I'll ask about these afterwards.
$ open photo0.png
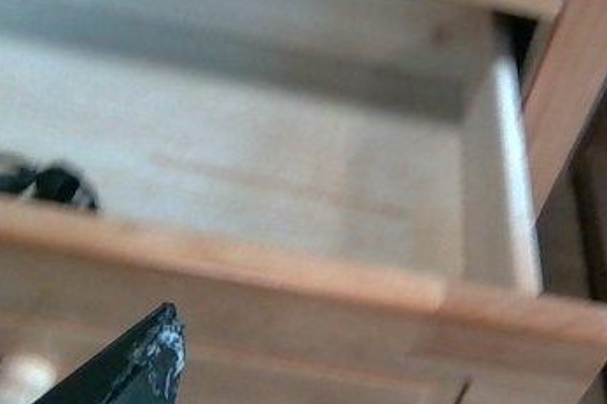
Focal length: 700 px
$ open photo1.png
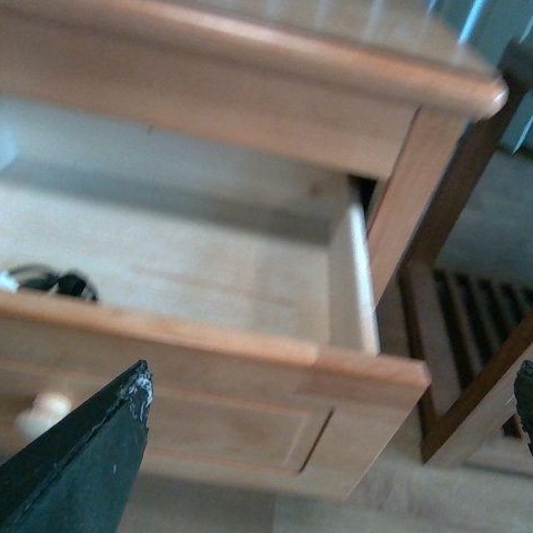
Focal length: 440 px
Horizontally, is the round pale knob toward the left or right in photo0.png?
left
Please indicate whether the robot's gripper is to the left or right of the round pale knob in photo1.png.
right
